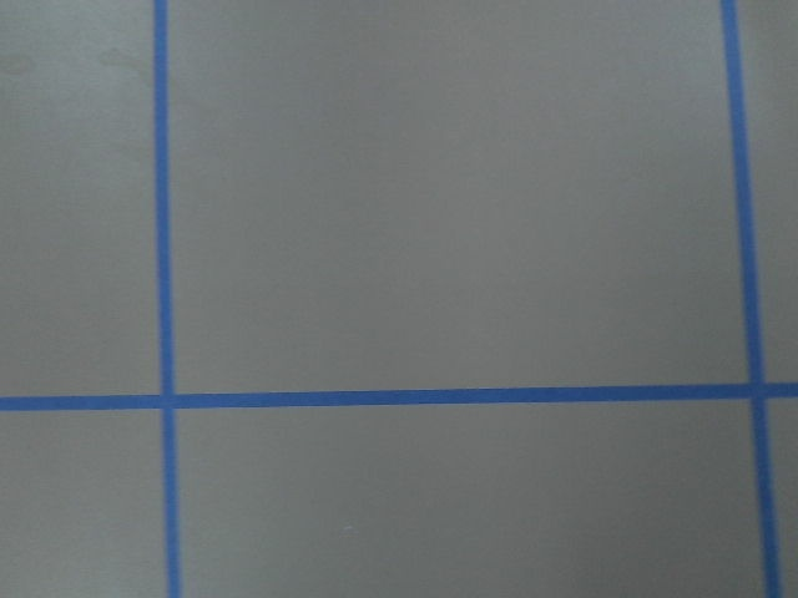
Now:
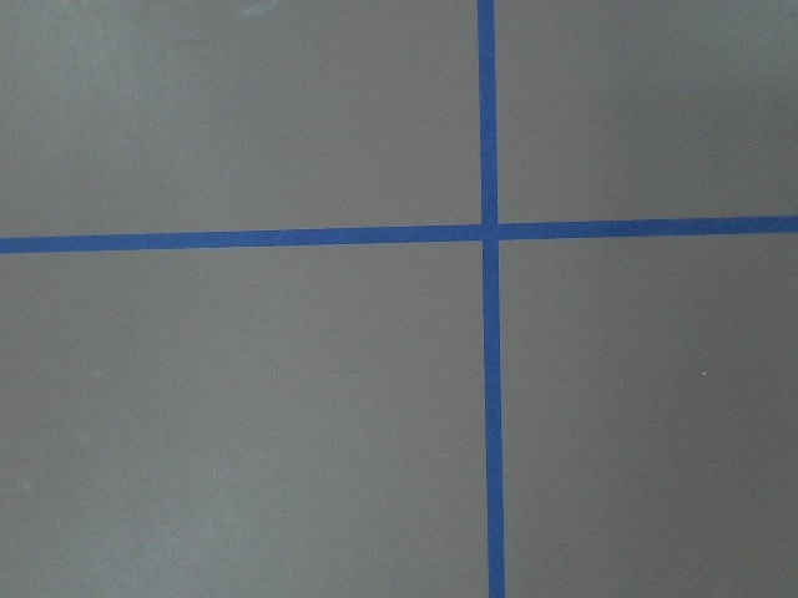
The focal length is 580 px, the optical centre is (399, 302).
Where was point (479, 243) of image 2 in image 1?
[157, 410]
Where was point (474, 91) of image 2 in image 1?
[159, 281]
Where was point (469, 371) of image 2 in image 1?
[153, 521]
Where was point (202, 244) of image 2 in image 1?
out of view
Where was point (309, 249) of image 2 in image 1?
[24, 413]
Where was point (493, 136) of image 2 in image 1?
[173, 319]
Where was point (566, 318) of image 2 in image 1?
[233, 475]
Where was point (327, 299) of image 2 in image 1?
[37, 456]
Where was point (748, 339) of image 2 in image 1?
[385, 496]
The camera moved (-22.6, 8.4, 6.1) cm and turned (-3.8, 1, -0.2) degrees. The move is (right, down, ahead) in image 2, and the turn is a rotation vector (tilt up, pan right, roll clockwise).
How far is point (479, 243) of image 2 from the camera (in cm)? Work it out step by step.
In image 1: (157, 410)
Lens distortion: small
With the camera's turn undone = (157, 410) rotated by (3.8, -1, 0.2) degrees = (147, 370)
Shift in x = 147 - 479 = -332 px
Pixels from centre = 147 - 399 = -252 px
Depth = (focal length * move right - pixels from centre * move ahead) / shift = (580 * (-22.6) - (-252) * 6.1) / (-332) = (-13108 - (-1537.2)) / (-332) = -11570.8 / (-332) = 34.9 cm
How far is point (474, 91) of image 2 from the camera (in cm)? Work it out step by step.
In image 1: (159, 281)
Lens distortion: small
With the camera's turn undone = (159, 281) rotated by (3.8, -1, 0.2) degrees = (146, 241)
Shift in x = 146 - 474 = -328 px
Pixels from centre = 146 - 399 = -253 px
Depth = (focal length * move right - pixels from centre * move ahead) / shift = (580 * (-22.6) - (-253) * 6.1) / (-328) = (-13108 - (-1543.3)) / (-328) = -11564.7 / (-328) = 35.3 cm
